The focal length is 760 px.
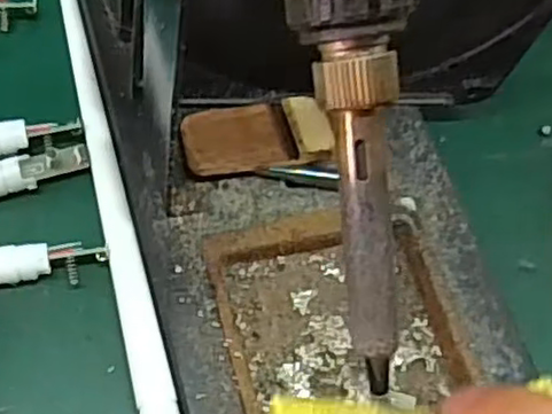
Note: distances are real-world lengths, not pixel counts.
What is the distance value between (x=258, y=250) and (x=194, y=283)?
0.023 metres

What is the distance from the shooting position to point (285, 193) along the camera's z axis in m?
0.248

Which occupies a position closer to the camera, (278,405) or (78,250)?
(278,405)

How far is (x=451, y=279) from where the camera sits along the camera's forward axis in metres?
0.244

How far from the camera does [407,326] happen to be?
0.244 m

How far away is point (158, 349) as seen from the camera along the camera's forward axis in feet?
0.728

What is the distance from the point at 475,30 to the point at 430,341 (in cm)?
9.5

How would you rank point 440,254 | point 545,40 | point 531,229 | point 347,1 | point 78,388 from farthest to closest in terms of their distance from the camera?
point 545,40, point 531,229, point 440,254, point 78,388, point 347,1

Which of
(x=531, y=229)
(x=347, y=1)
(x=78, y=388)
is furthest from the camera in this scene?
(x=531, y=229)

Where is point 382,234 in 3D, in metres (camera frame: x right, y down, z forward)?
(0.017, 0.005, 0.132)

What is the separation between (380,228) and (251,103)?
0.131m

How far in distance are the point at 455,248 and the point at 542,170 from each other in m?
0.054

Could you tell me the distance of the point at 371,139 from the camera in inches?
5.04

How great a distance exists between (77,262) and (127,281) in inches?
0.67

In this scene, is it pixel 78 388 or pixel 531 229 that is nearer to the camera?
pixel 78 388

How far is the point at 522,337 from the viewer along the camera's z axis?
0.243 m

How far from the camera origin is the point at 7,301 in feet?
0.738

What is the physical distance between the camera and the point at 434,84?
266mm

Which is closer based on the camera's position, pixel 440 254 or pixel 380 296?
pixel 380 296

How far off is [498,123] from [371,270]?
172 millimetres

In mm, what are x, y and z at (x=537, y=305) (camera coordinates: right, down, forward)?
(78, 30, 254)

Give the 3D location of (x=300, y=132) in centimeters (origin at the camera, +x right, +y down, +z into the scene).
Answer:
(0.7, -2.4, 24.8)

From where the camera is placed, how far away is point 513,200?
27.7cm
